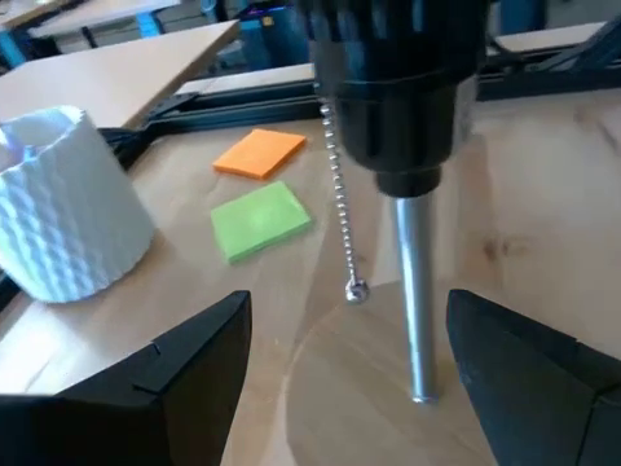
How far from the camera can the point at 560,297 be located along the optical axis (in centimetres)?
24.5

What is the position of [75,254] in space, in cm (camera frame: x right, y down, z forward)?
(-17.6, 1.6, 31.5)

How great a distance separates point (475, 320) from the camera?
0.090m

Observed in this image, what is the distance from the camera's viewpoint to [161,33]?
1.873m

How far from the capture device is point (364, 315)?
268mm

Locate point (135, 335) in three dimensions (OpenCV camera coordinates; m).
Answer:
(-0.126, 0.074, 0.303)

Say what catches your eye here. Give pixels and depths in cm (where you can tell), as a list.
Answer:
- black socket (399,96): 9.3 cm
- metal stem (415,298)

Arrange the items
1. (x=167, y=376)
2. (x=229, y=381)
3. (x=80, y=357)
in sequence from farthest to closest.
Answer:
(x=80, y=357), (x=229, y=381), (x=167, y=376)

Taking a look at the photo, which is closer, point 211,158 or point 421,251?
point 421,251

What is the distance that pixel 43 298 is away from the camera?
340 mm

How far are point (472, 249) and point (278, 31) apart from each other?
6.462 ft

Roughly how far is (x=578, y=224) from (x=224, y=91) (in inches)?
17.73

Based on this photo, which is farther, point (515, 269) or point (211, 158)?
point (211, 158)

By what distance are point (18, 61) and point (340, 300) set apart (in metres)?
2.444

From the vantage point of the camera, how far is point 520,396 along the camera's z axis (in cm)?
7.4

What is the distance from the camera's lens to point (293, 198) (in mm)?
373

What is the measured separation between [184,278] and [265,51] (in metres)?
1.968

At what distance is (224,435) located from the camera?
0.085 metres
